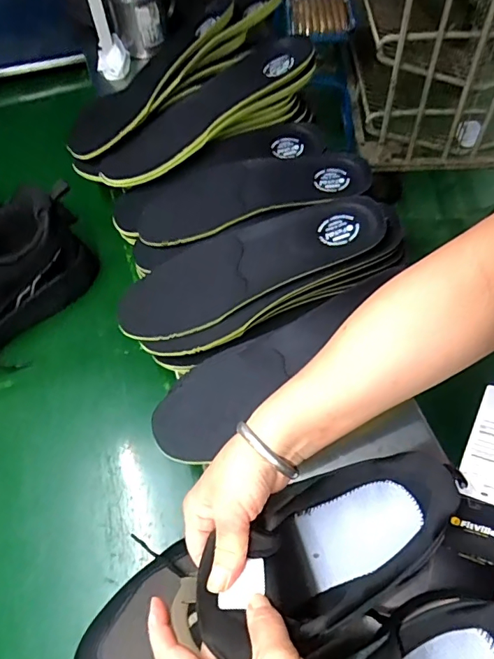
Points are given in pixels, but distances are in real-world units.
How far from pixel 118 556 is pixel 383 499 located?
26.5cm

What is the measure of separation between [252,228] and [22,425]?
0.34 metres

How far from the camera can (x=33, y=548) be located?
465 mm

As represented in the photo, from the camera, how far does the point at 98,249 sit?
0.71m

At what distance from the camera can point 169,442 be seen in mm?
431

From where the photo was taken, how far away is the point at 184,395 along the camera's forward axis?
0.46 m

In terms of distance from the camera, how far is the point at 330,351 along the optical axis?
316mm

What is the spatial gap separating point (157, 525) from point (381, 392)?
0.28 meters

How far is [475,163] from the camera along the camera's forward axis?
5.378 ft

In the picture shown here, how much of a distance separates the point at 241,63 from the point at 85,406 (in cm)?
57.0

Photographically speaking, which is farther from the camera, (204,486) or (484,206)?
(484,206)

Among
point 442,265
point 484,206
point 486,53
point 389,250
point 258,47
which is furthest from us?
point 484,206

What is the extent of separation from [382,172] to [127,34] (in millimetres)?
1031

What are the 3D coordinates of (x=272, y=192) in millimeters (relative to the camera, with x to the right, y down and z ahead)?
(34, -172, 620)

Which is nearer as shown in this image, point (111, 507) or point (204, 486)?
point (204, 486)

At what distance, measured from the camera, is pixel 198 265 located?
53.7 centimetres

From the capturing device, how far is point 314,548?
0.39m

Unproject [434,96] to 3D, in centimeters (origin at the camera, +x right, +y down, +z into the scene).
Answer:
(57.4, -70.1, 148.3)

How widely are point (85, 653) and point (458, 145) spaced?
1.73 m

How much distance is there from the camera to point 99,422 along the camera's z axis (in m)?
0.54

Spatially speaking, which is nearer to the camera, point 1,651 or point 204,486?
point 204,486

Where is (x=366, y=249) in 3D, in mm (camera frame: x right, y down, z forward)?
(119, -77, 472)

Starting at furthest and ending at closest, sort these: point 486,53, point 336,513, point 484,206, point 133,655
point 484,206
point 486,53
point 336,513
point 133,655
